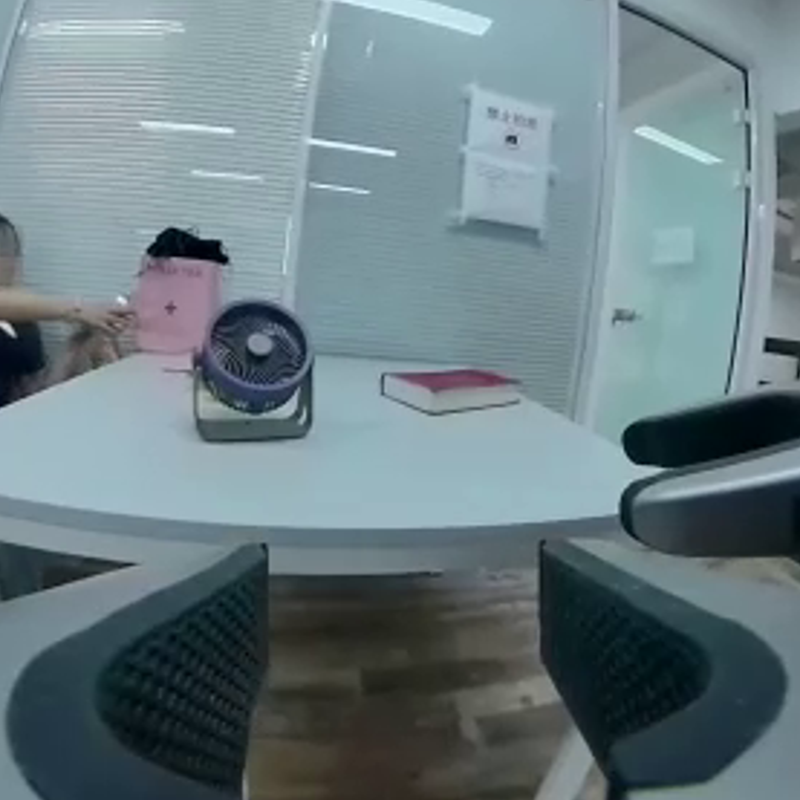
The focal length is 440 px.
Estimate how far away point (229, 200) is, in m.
1.280
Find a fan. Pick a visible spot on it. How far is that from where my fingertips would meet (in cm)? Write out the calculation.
Where the fingertips would meet: pixel (439, 543), depth ≈ 11.0 cm
Fan: pixel (255, 353), depth ≈ 58.9 cm
Forward = object depth - fingertip depth = 58.9 - 11.0 = 47.9 cm
Right of the fingertips ≈ -22.2 cm
Down from the fingertips ≈ -3.8 cm
Distance = sqrt(forward^2 + right^2 + down^2) = sqrt(47.9^2 + (-22.2)^2 + (-3.8)^2) = 52.9 cm
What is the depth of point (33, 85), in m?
1.075
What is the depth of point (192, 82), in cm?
120.3
